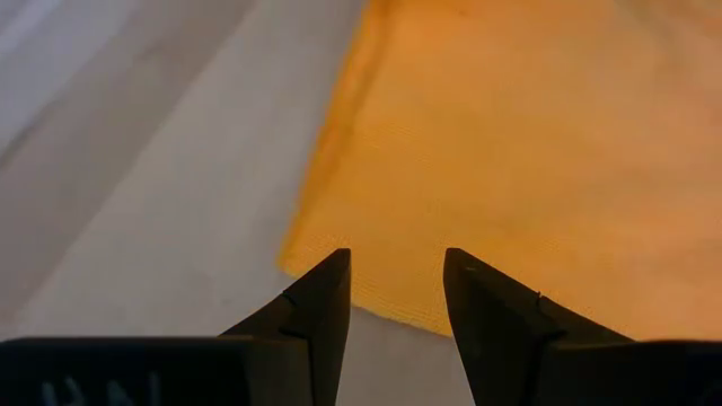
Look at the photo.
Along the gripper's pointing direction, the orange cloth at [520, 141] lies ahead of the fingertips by 3 inches.
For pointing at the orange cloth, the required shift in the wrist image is up.
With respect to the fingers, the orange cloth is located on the right.
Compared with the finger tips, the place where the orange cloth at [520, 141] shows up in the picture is higher.
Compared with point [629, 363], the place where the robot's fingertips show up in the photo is higher.
